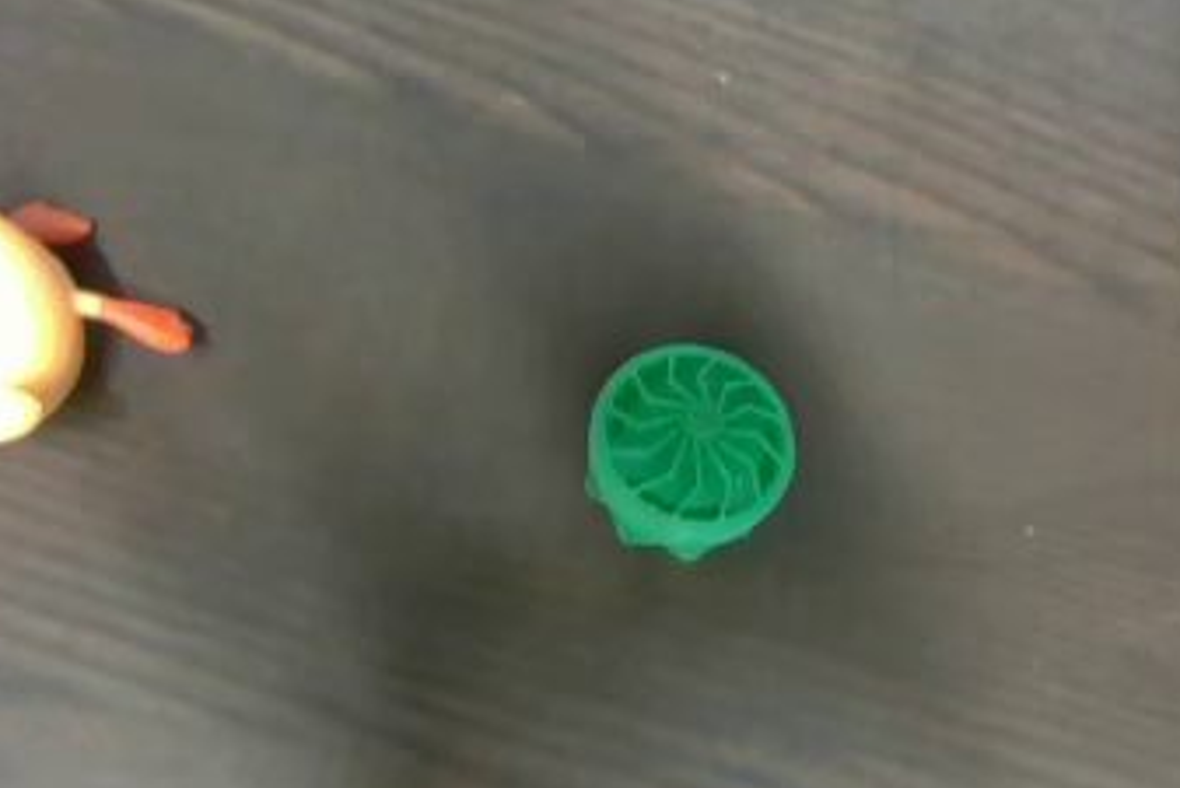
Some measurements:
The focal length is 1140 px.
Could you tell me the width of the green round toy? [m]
Just about 0.05 meters.

